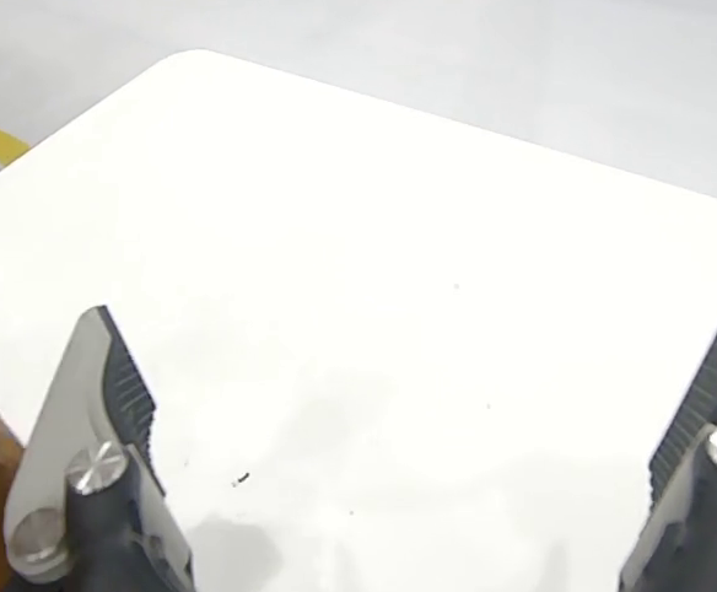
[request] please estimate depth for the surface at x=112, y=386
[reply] 101 millimeters
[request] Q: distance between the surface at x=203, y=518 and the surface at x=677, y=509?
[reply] 349 millimeters
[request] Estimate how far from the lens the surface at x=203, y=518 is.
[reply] 377 millimeters
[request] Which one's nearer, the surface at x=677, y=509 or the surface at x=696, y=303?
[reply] The surface at x=677, y=509
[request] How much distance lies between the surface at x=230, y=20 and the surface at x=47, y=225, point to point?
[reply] 1981 millimeters
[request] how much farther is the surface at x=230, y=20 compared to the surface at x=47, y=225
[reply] 1688 millimeters
